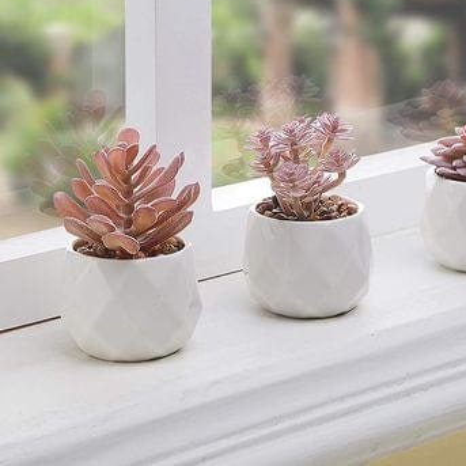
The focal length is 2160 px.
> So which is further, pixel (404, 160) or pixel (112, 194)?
pixel (404, 160)
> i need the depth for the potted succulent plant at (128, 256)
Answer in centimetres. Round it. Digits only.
126
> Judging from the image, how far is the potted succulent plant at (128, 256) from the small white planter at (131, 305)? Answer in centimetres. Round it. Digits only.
3
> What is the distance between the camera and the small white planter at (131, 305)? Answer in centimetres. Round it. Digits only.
125
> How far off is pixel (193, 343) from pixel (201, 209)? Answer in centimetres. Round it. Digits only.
9
